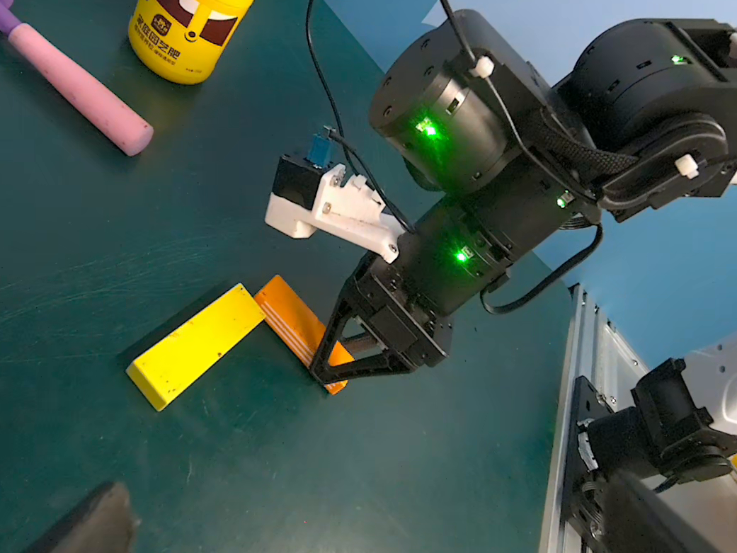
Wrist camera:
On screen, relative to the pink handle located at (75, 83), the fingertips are lower.
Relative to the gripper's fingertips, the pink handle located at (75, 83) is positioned 187 millimetres to the left, 17 millimetres up and 242 millimetres forward.
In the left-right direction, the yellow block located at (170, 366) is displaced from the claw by 106 millimetres to the left.
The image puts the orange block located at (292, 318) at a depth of 324 millimetres.
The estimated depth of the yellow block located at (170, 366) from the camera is 257 millimetres.
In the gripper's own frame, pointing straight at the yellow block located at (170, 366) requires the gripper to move down.
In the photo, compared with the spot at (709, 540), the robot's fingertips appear higher.
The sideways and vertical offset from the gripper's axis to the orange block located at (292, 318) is 51 millimetres to the left and 122 millimetres down.
